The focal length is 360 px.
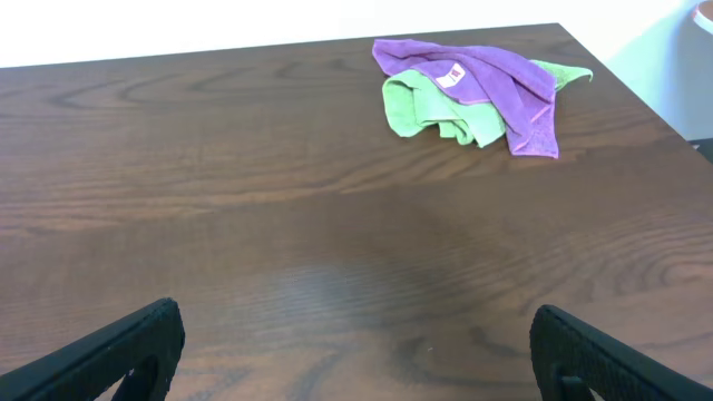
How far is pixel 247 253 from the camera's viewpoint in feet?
1.258

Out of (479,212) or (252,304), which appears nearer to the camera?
(252,304)

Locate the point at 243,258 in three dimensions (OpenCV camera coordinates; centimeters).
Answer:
(-11.5, 6.3, 38.0)

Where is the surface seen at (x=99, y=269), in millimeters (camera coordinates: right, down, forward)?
(-261, 72, 369)

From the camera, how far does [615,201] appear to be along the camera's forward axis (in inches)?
17.15

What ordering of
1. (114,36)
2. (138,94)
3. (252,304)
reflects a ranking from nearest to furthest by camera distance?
(252,304)
(138,94)
(114,36)

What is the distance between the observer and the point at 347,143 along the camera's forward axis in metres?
0.487

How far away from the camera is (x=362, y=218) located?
16.27 inches

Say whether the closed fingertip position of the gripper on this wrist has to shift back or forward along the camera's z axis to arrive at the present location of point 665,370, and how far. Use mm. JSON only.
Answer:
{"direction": "back", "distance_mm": 34}

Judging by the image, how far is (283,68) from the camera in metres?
0.591

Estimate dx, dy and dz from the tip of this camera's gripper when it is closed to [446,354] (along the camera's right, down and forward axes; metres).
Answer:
(0.084, 0.106, 0.230)

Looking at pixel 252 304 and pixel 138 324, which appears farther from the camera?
pixel 252 304

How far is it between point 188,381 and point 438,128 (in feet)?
1.365

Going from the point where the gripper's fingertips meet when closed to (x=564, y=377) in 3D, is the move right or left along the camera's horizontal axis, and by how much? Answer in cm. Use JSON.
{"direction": "right", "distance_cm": 4.8}

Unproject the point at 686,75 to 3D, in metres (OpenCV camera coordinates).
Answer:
(0.766, -0.284, 0.823)

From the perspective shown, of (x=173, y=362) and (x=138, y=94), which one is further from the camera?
(x=138, y=94)

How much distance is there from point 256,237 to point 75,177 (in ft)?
0.825

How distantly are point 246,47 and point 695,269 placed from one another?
0.691m

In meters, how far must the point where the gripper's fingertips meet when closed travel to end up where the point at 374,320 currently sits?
0.262

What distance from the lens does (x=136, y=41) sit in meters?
0.592

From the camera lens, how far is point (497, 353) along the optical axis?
1.071ft

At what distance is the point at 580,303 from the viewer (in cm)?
35.6

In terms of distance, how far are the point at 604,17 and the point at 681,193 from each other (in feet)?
1.434

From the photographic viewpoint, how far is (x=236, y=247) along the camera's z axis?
1.273 ft

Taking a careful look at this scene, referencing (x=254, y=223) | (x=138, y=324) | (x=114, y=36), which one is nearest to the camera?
(x=138, y=324)

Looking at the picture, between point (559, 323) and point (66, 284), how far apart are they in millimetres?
437

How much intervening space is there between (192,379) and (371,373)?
0.508 ft
